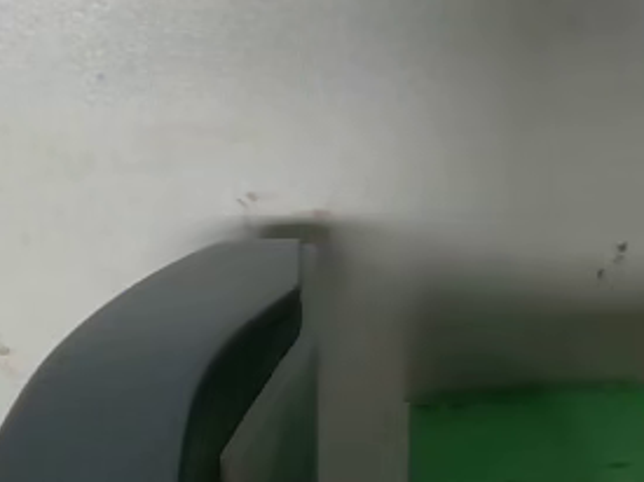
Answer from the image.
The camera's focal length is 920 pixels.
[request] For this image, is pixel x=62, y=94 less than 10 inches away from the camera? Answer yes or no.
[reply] yes
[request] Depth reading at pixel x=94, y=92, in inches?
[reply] 5.3 inches from the camera.
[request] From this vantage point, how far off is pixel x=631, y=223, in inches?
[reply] Roughly 5.4 inches.
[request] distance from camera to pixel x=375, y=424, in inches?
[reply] I'd say 6.0 inches.
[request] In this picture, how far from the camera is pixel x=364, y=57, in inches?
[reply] I'd estimate 5.1 inches.
